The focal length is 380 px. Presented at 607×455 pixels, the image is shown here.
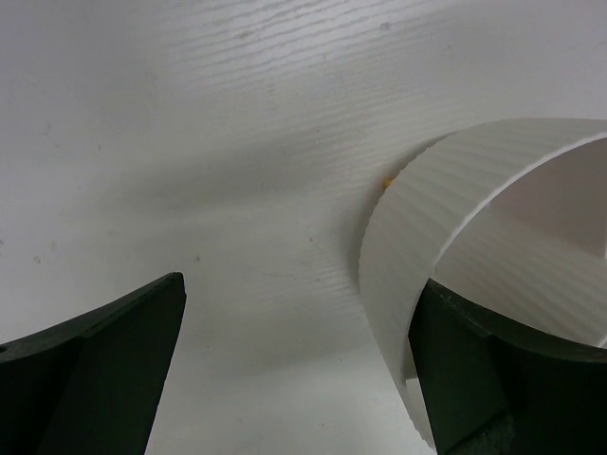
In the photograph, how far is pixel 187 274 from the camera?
212 millimetres

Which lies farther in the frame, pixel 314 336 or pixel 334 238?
pixel 314 336

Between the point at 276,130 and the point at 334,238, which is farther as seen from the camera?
the point at 334,238

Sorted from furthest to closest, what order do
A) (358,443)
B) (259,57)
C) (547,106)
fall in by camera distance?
1. (358,443)
2. (547,106)
3. (259,57)

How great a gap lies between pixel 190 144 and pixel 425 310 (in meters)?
0.138

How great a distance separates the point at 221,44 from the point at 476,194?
5.29 inches

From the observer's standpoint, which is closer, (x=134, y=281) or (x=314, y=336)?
(x=134, y=281)

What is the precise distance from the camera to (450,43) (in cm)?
18.7

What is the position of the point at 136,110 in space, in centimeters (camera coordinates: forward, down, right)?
(18.2, -5.9, -8.3)

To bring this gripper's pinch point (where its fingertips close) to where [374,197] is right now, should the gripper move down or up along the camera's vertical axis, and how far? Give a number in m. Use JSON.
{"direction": "up", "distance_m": 0.037}

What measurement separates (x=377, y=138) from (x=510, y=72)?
0.254 feet

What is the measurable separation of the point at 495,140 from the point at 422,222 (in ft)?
0.148

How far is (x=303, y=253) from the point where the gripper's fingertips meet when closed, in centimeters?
6.7

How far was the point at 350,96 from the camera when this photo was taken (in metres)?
0.190

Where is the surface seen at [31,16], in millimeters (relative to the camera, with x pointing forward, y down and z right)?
(165, -95, -122)

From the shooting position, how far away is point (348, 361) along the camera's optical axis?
244 mm

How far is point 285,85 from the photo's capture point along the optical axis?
7.29 inches

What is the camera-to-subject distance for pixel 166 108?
18.3 cm

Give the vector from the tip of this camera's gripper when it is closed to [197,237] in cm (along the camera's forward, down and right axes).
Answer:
(5.7, -1.5, -5.4)

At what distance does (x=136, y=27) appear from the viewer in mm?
170

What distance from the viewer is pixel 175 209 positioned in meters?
0.200

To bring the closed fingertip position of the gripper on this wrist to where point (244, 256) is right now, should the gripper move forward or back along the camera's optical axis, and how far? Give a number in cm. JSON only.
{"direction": "forward", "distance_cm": 6.3}

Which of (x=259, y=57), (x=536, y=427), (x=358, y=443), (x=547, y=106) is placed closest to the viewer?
(x=536, y=427)

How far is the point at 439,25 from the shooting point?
18.3 cm

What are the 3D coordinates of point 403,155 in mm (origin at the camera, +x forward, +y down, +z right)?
(203, -40, 53)

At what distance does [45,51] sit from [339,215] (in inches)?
6.35

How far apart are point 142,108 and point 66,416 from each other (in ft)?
0.483
